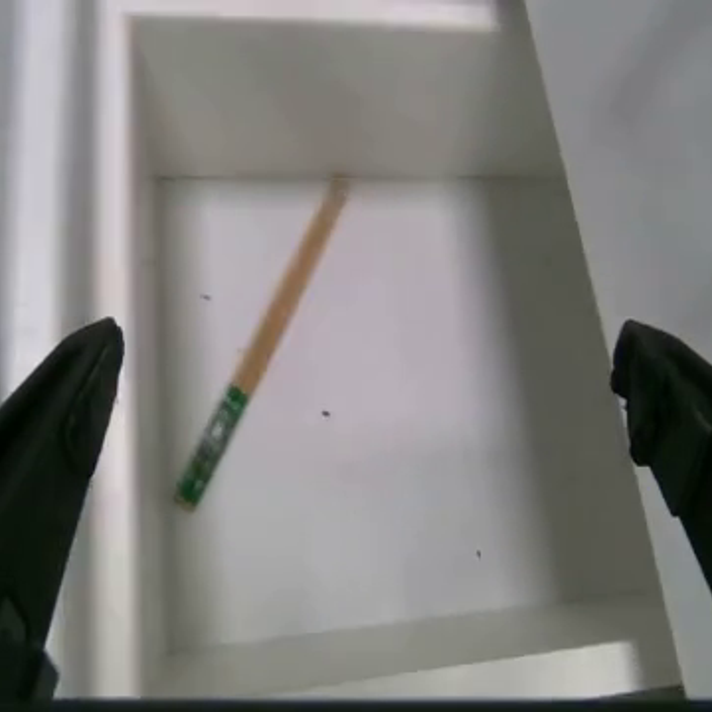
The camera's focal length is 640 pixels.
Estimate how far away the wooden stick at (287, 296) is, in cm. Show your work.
Real span ≈ 23.3 cm
Endpoints: (182, 505), (345, 182)
Apparent span = √((345 − 182)² + (505 − 182)²) = 362 px
Distance from the camera = focal length × real span / apparent span = 640 × 23.3 / 362 = 41.2 cm
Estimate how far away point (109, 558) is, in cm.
22.1
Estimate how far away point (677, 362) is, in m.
0.103
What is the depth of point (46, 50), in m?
0.231
